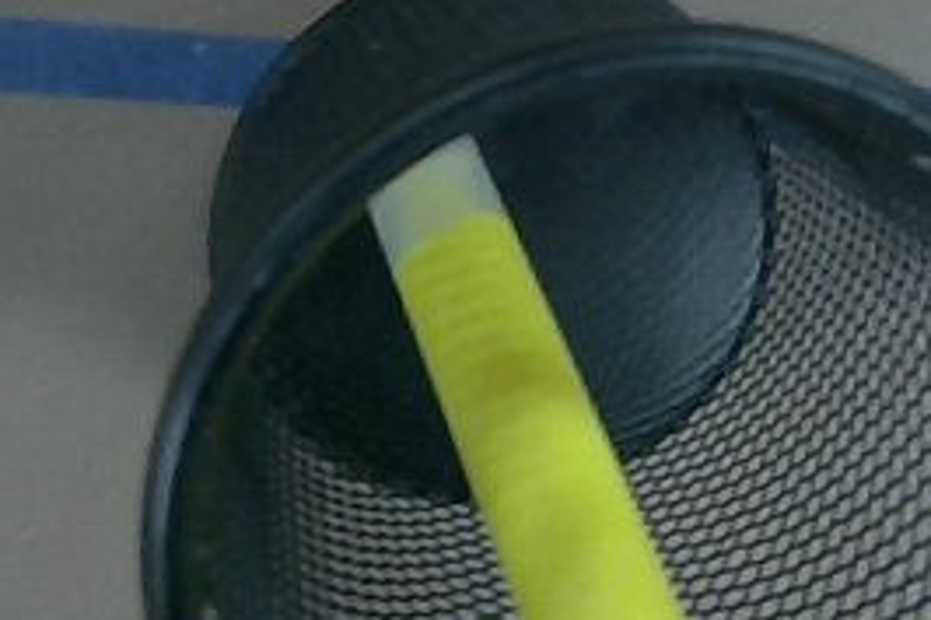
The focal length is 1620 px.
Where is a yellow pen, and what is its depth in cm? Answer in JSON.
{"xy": [561, 555], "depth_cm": 14.6}
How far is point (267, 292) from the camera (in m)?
0.142
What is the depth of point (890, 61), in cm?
24.3
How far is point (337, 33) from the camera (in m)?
0.215
